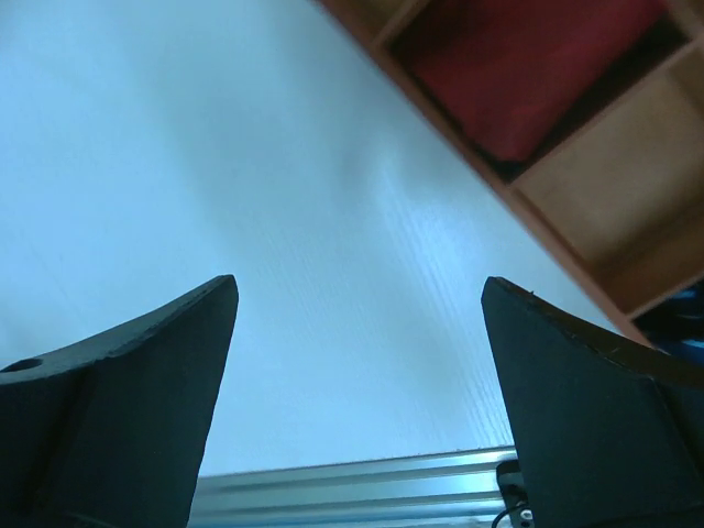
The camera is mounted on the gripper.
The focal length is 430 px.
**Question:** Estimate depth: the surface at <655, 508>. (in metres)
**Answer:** ~0.064 metres

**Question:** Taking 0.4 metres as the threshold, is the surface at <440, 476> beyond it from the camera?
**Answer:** no

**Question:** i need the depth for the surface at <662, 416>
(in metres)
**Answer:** ~0.062 metres

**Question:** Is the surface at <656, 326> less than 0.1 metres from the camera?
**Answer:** no

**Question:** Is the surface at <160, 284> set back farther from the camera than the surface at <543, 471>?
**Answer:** yes

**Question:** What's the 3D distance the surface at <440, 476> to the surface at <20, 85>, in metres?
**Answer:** ~0.419 metres

